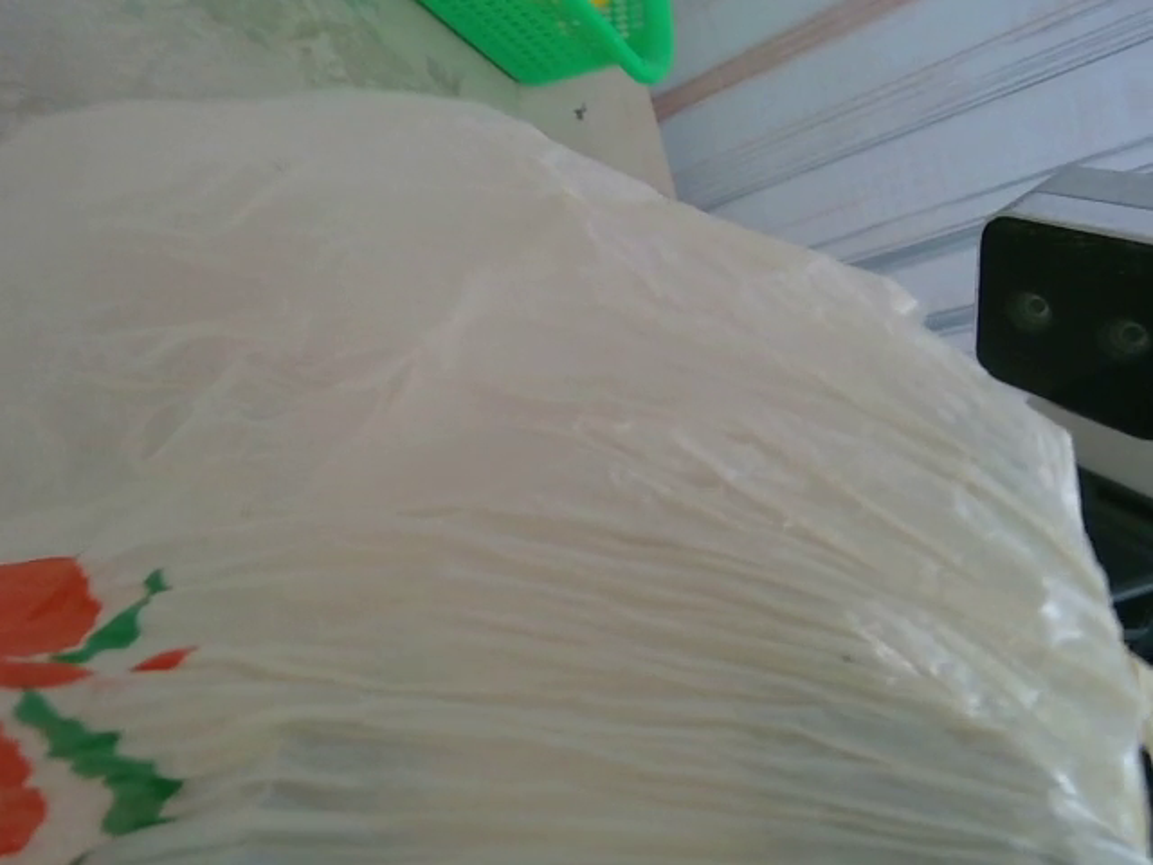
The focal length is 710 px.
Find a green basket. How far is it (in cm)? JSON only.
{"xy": [543, 40], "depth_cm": 44.6}
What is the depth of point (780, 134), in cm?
69.6
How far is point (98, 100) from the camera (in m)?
0.267
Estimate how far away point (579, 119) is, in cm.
57.0
